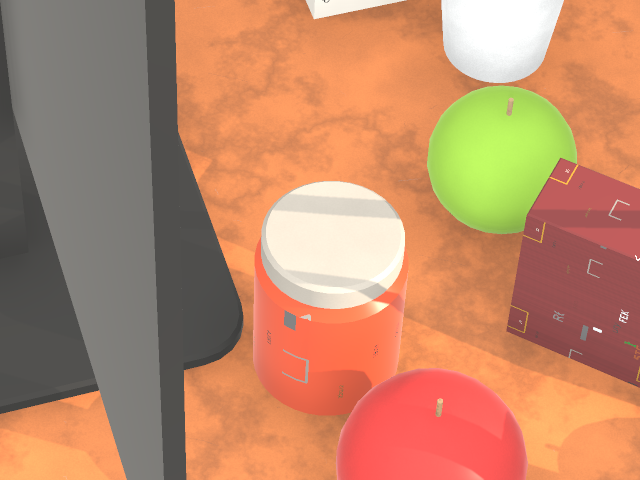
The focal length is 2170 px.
What is the distance between the camera and the jar seen at (328,296)?
[a] 93 centimetres
[b] 179 centimetres
[a] 93 centimetres

What is the distance between the camera and pixel (306,250)?
[a] 94 centimetres
[b] 65 centimetres
[a] 94 centimetres

What is the distance between the camera and pixel (267,307)?
[a] 22 centimetres
[b] 46 centimetres
[c] 96 centimetres
[c] 96 centimetres

What is the distance between the camera and pixel (258,342)?
[a] 99 centimetres
[b] 195 centimetres
[a] 99 centimetres

What is the distance between the camera and pixel (219,191)?
[a] 55 centimetres
[b] 109 centimetres
[b] 109 centimetres

What is the distance between the camera and pixel (397,449)?
[a] 91 centimetres
[b] 43 centimetres
[a] 91 centimetres

Looking at this photo, what's the depth of pixel (545,153)?
[a] 205 centimetres
[b] 103 centimetres
[c] 407 centimetres
[b] 103 centimetres

Tell me the distance from the viewpoint to pixel (138,115).
[a] 251 centimetres
[b] 31 centimetres
[c] 125 centimetres
[d] 62 centimetres
[d] 62 centimetres

